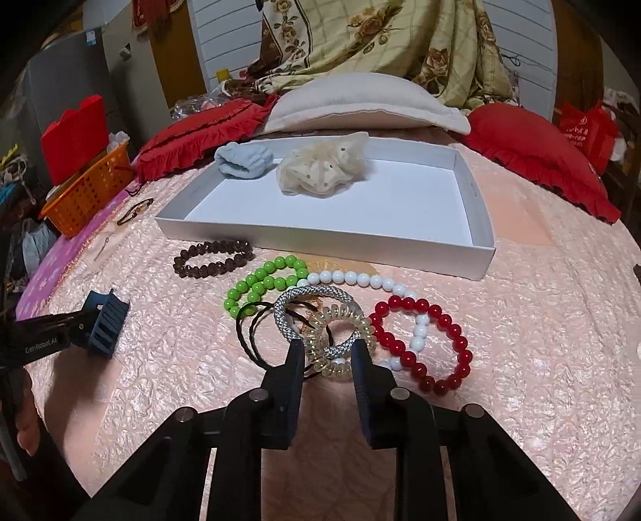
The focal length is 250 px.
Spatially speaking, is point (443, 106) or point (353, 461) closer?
point (353, 461)

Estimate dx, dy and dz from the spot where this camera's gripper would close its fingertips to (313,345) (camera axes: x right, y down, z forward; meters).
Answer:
(-0.006, -0.003, 0.007)

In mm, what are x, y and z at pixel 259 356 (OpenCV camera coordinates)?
(-40, 45, 149)

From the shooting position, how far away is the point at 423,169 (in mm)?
283

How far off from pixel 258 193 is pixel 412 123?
0.294 m

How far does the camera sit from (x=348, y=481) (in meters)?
0.097

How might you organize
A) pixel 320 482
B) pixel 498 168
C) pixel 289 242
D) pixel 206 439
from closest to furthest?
1. pixel 206 439
2. pixel 320 482
3. pixel 289 242
4. pixel 498 168

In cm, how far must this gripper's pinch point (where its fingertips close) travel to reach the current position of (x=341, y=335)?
2.8

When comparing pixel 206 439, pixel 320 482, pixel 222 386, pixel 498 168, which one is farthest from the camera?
pixel 498 168

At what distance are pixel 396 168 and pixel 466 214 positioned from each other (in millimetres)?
118

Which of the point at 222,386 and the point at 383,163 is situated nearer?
the point at 222,386

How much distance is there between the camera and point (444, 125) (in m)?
0.304

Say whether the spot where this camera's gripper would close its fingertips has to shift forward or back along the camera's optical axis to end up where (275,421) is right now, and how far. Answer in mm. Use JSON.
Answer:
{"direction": "back", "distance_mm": 61}

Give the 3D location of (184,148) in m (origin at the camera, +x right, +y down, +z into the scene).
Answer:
(-0.261, -0.258, 0.363)

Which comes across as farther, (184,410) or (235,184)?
(235,184)

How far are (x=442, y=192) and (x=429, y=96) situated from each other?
0.779ft

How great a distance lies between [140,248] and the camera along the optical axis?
25.0 cm

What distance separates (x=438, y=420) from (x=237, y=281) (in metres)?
0.172

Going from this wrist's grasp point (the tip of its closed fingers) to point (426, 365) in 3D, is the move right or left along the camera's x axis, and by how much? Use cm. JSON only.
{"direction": "right", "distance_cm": 6.1}

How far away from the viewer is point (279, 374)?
9.1 centimetres

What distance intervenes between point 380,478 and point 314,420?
0.049 m

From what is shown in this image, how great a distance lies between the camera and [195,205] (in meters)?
0.287

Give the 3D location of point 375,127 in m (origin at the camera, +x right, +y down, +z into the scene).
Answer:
(0.101, -0.298, 0.390)

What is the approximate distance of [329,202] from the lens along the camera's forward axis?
24.6cm

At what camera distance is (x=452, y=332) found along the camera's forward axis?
0.452ft

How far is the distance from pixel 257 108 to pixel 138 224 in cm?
33.9

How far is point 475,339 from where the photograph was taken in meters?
0.137
